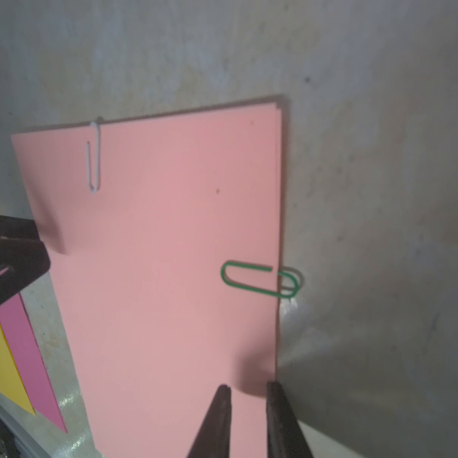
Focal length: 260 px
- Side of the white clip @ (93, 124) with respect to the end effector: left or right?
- I'd say left.
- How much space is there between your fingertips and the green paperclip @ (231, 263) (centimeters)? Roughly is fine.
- Around 5 centimeters to the green paperclip @ (231, 263).
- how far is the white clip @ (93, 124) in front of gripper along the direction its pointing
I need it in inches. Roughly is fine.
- It's 2 inches.
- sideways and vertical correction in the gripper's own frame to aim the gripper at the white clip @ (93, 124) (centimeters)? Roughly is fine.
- Move the gripper 6 centimeters left and 8 centimeters up.
